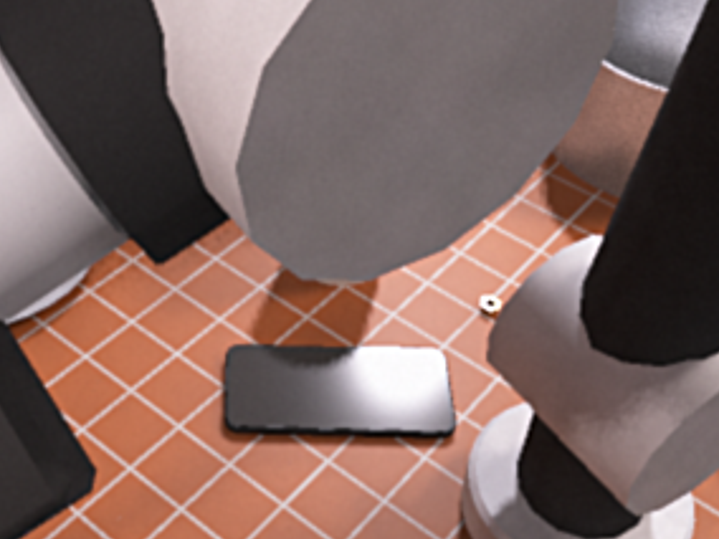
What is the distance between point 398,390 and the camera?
782mm

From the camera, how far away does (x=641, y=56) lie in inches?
42.81

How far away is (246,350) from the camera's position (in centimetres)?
79.4

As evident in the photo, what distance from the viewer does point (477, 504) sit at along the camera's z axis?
0.695m

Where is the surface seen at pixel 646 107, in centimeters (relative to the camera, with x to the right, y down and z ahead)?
(22.6, -12.9, 90.5)

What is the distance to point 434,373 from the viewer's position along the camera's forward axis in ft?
2.617

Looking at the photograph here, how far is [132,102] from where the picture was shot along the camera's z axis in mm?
239

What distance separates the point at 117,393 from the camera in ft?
2.505

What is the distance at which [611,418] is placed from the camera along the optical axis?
58.4 centimetres

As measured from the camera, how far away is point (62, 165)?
24.8 centimetres
